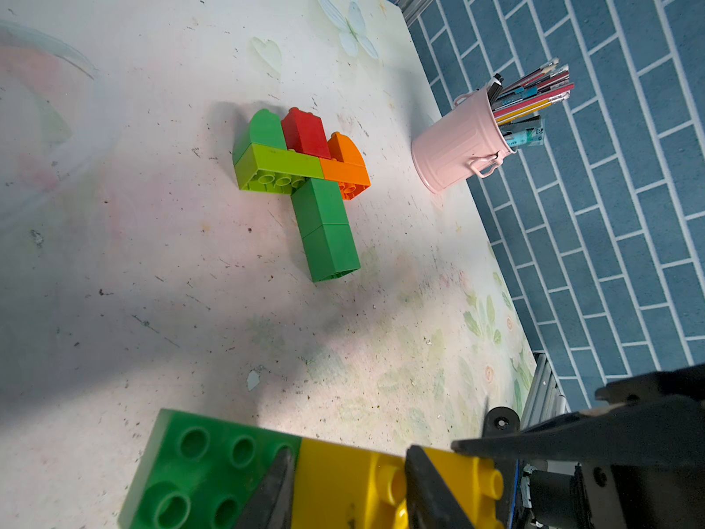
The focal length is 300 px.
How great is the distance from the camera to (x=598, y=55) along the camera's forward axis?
19.68 inches

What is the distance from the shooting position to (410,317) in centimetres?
35.0

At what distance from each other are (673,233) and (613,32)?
1.019 feet

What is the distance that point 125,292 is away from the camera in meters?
0.169

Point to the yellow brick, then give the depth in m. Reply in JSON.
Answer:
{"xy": [343, 490], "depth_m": 0.079}

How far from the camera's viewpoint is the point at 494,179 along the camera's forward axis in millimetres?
636

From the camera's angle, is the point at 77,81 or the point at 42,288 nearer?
the point at 42,288

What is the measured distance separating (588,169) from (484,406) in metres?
0.432

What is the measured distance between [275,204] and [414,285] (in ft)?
0.654

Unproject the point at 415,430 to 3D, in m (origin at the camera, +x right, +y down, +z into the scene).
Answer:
(0.067, 0.165, 0.304)

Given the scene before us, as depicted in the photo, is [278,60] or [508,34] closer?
[278,60]

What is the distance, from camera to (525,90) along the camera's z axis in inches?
15.87

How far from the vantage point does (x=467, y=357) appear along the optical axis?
1.375 feet

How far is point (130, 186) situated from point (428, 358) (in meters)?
0.324

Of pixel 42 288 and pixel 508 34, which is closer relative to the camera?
pixel 42 288

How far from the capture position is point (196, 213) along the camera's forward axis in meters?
0.210

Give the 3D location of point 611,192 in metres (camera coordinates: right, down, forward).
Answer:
(0.450, -0.115, 0.527)

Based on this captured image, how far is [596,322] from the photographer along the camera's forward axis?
0.586 meters
